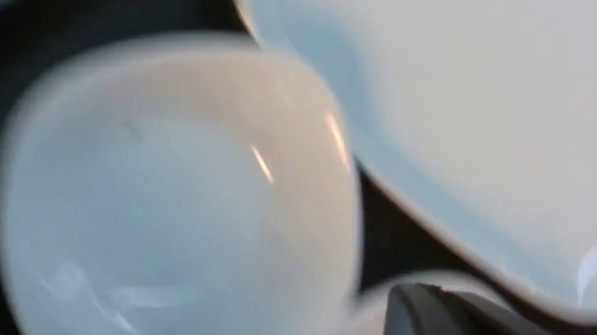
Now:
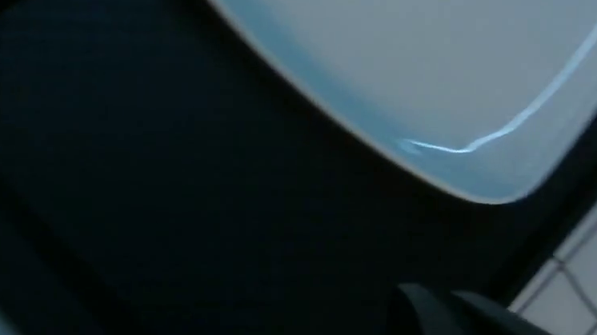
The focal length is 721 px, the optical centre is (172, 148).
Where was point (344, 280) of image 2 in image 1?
out of view
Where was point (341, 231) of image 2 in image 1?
hidden
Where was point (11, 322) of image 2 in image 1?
out of view
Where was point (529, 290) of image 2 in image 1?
out of view
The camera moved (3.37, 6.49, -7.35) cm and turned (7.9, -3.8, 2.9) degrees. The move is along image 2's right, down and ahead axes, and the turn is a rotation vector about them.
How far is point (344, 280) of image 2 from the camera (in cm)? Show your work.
Match in image 1: out of view, so can't triangulate
Estimated depth ≈ 34.4 cm
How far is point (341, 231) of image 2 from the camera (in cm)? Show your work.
Match in image 1: hidden, so can't triangulate
Estimated depth ≈ 34.6 cm
